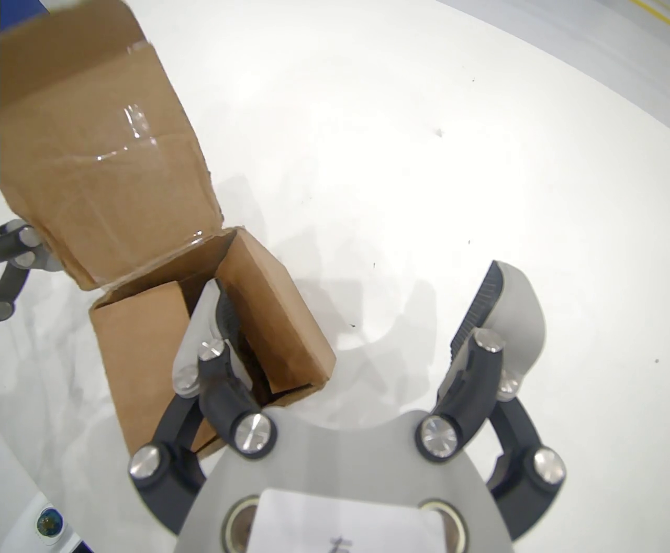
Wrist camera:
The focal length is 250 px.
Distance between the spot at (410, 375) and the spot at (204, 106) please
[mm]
294
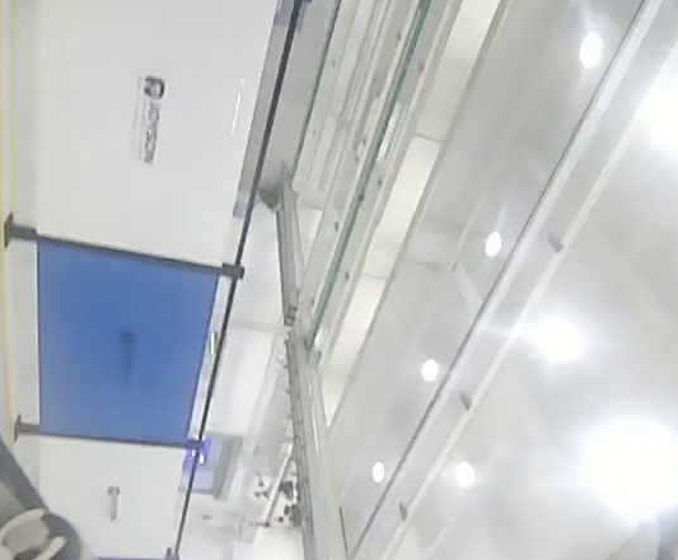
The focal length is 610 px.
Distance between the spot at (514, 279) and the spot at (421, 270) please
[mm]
1097
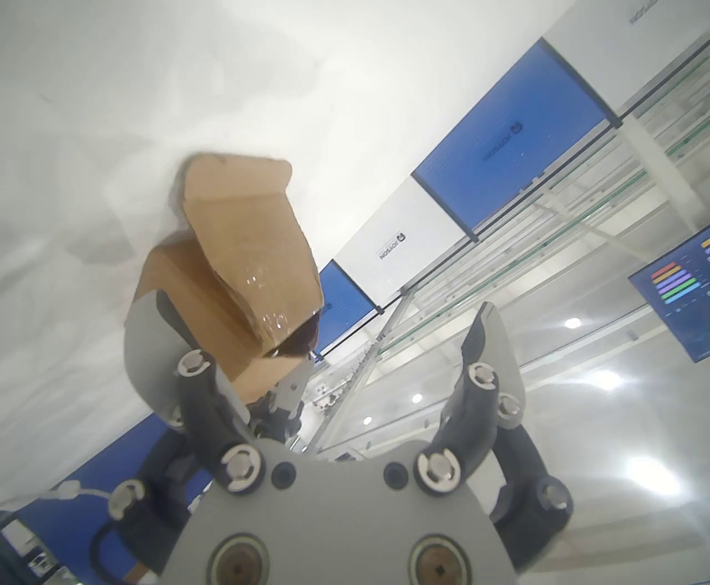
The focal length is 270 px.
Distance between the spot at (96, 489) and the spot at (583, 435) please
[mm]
4680
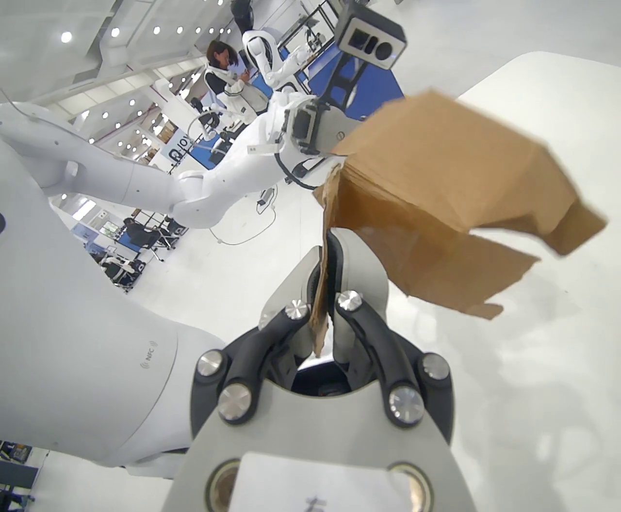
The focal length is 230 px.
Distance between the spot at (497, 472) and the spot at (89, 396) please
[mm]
454
